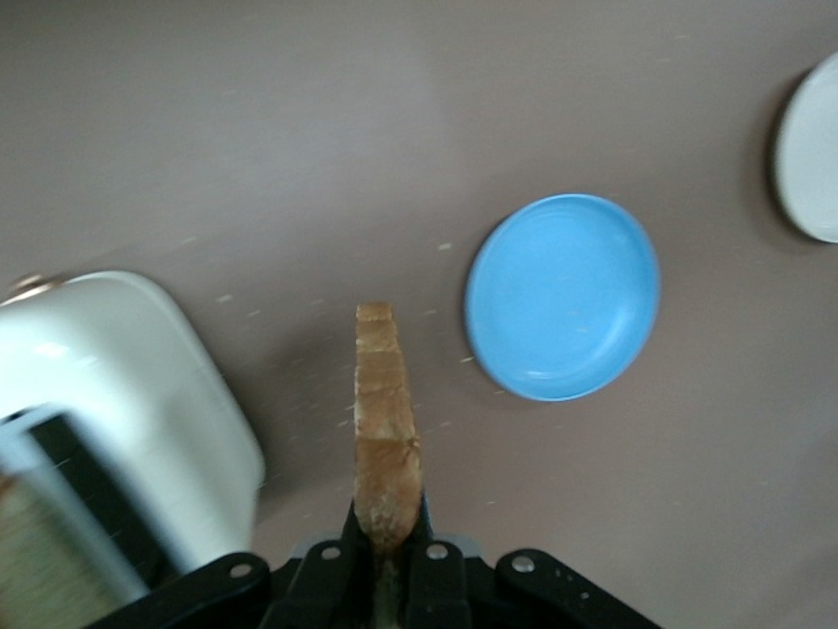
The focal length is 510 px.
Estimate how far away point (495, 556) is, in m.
0.55
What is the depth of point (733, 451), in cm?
60.7
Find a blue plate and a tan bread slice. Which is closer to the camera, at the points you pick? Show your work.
Blue plate: pixel (563, 291), depth: about 50.0 cm
Tan bread slice: pixel (388, 471), depth: about 12.9 cm
Depths: 12.9 < 50.0
Closer to the camera: tan bread slice
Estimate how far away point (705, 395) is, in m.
0.58
